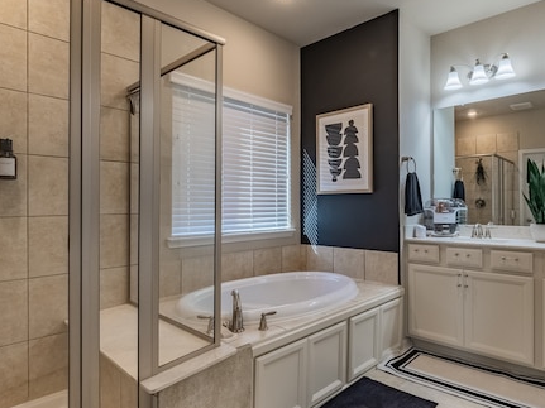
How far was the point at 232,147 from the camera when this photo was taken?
3040mm

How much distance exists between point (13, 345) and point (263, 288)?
1555mm

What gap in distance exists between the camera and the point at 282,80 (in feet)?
11.2

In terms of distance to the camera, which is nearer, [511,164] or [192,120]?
[192,120]

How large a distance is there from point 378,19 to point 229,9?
124 centimetres

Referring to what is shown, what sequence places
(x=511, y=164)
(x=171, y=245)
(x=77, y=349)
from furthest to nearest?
1. (x=511, y=164)
2. (x=171, y=245)
3. (x=77, y=349)

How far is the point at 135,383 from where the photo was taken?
157 centimetres

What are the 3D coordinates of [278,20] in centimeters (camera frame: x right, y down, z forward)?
(7, -158, 306)

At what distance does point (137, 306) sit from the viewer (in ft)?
5.50

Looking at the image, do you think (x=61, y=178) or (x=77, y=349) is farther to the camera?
(x=61, y=178)

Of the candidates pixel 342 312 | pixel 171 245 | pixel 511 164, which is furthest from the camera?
pixel 511 164

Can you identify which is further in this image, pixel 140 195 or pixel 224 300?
pixel 224 300

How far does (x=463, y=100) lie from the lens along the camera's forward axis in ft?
9.93

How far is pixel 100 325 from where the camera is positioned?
1.51 m

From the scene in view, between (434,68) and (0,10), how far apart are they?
10.3ft

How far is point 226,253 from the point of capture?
302 cm

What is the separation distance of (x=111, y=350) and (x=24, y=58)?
156cm

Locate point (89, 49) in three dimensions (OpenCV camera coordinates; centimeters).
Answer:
(-70, -61, 149)

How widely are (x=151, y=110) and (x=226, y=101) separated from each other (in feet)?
4.70

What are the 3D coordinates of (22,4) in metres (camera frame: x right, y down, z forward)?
(-1.20, -0.98, 1.90)

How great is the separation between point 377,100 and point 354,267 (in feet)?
4.75

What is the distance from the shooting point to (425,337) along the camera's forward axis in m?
2.76

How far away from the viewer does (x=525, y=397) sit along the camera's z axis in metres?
2.09
